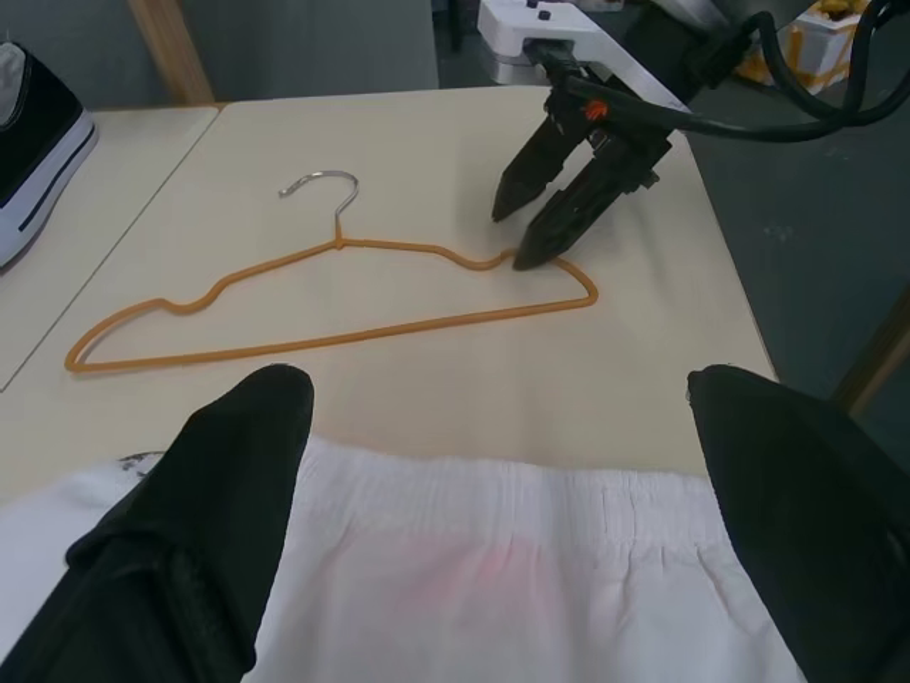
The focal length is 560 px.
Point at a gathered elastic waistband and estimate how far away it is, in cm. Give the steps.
Position in the image: (488, 498)
Edges: (509, 536), (516, 464)
Size in the image = √((516 - 509)² + (536 - 464)²) = 72 px
Physical size ≈ 2.5 cm
Depth = focal length · physical size / size in the image = 560 · 2.5 / 72 = 19.4 cm
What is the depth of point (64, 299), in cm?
31.7
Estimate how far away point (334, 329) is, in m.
0.283
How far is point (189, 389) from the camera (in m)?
0.264
